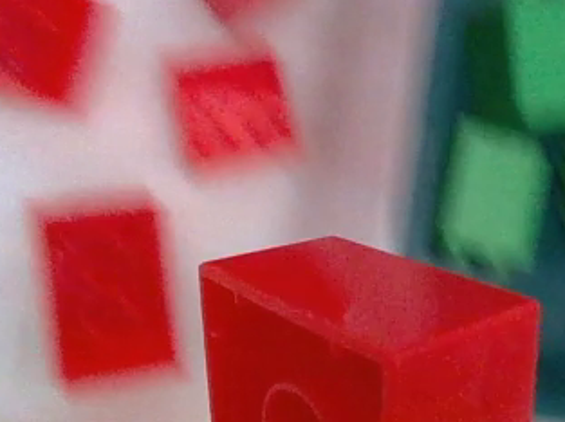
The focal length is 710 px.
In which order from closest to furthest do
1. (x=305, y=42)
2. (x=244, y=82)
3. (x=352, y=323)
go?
(x=352, y=323)
(x=244, y=82)
(x=305, y=42)

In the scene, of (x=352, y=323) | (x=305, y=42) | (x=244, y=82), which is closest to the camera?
(x=352, y=323)

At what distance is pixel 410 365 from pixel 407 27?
0.631 feet

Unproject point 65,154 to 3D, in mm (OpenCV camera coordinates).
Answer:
(-61, -16, 211)

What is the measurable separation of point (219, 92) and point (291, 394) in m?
0.147

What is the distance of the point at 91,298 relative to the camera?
0.188m

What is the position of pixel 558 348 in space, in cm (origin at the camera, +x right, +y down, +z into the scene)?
(9.8, 4.9, 24.1)

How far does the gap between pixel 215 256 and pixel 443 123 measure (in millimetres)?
86

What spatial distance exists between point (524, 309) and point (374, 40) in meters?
0.178

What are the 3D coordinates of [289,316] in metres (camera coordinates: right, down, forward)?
(0.001, 0.010, 0.066)

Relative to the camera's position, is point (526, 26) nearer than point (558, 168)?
Yes

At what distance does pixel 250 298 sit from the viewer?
71mm

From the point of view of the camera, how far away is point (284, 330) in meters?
0.066

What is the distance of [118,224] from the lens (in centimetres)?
19.0

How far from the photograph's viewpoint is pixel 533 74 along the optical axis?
0.685 feet

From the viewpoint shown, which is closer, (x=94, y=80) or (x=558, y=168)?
(x=94, y=80)

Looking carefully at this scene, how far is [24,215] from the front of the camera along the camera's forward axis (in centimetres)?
20.8

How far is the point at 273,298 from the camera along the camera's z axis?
68 mm

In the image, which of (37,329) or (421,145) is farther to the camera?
(421,145)

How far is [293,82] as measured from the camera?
0.737 feet

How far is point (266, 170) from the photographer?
0.731 feet

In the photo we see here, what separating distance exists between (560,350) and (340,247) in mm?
186
